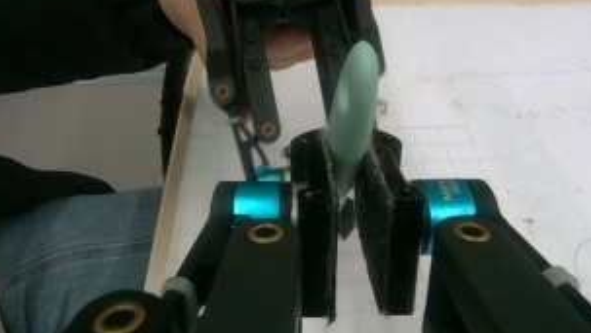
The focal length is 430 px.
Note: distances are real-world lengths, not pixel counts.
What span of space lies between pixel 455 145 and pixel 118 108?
3.866ft

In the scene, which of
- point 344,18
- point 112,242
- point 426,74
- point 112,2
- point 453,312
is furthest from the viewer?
point 426,74

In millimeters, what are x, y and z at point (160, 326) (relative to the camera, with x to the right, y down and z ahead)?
(-17, 20, 55)

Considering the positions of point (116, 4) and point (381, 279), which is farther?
point (116, 4)

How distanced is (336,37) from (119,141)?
3.830 ft

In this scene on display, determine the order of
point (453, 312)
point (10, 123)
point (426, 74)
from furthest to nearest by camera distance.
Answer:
point (10, 123), point (426, 74), point (453, 312)

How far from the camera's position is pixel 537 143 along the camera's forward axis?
1.165 ft

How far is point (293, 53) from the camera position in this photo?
8.41 inches

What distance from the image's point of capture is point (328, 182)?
84mm

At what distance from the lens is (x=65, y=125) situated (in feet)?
4.126

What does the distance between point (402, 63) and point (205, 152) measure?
0.718 feet

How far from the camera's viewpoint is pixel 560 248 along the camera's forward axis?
0.293 metres

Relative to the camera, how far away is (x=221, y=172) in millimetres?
340

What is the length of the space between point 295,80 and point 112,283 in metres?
0.242

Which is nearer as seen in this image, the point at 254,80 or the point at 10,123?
the point at 254,80

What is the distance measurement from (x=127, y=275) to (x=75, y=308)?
48mm

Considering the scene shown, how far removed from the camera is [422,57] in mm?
433

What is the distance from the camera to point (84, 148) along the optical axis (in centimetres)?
119.6

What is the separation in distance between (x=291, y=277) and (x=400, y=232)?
0.092 feet

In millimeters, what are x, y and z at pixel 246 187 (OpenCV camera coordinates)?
(-10, 4, 88)

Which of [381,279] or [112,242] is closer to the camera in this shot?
[381,279]

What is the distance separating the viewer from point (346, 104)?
91mm

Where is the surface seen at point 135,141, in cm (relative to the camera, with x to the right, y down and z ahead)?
(-45.7, -7.4, 121.3)
